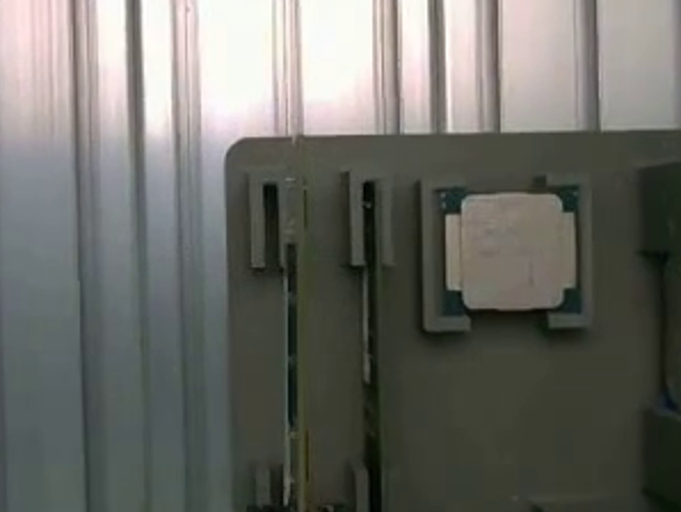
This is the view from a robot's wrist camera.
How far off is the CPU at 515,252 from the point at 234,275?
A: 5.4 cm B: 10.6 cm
B
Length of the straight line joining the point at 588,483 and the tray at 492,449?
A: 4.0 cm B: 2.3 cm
A
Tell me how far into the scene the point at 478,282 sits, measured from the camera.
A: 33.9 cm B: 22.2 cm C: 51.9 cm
A
